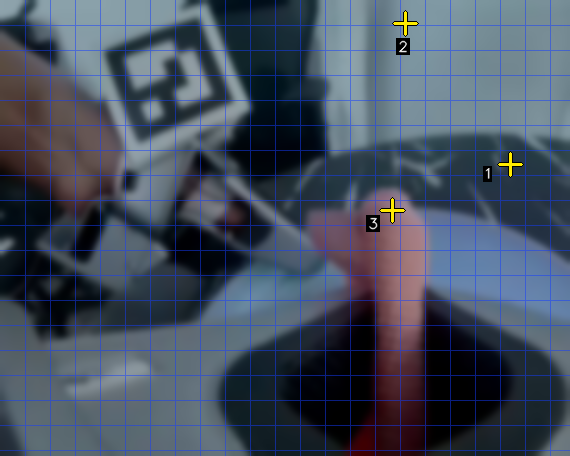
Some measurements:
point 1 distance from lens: 11 inches
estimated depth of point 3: 4 inches
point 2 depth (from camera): 25 inches
